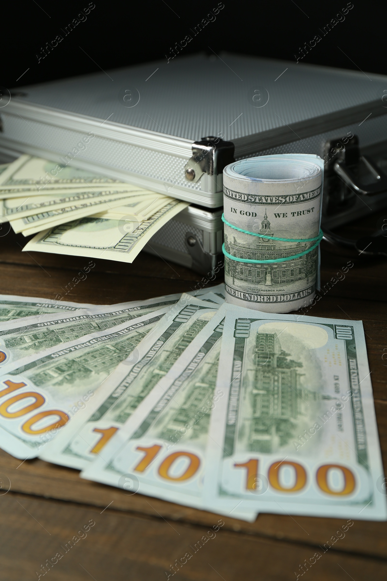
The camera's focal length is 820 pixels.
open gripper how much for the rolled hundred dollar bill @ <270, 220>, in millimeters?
49
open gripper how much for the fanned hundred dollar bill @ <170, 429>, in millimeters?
67
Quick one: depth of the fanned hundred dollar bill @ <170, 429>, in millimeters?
350
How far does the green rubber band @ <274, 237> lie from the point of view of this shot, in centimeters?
41.1
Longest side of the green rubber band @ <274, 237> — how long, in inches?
2.0
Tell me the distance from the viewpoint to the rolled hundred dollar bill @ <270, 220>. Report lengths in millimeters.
407
